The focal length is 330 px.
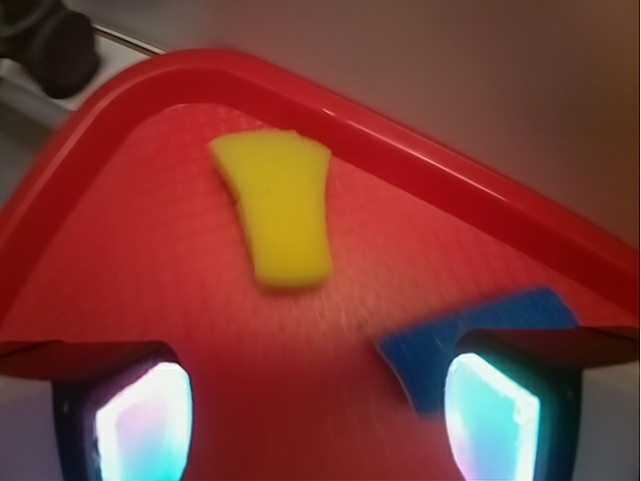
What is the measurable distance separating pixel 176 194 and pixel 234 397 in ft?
0.328

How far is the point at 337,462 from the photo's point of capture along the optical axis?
138 mm

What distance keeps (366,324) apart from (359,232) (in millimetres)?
44

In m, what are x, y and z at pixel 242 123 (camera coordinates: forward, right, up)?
(0.176, -0.033, 0.065)

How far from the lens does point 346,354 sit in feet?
0.493

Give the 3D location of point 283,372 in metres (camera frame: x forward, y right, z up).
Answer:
(0.147, -0.009, -0.057)

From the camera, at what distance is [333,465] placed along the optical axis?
0.452 ft

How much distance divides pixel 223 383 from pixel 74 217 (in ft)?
0.357

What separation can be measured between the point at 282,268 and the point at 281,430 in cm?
7.1

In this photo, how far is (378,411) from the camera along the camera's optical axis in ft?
0.474

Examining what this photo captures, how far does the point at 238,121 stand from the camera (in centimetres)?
17.6

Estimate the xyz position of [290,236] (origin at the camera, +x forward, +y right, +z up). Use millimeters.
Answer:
(152, -6, 4)

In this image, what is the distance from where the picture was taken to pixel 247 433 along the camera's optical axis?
0.457 feet

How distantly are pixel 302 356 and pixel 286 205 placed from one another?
0.227 ft

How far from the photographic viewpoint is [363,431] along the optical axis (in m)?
0.142

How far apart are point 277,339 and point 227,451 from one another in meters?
0.052

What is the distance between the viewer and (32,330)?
0.143 metres

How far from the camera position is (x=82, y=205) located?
16.0cm
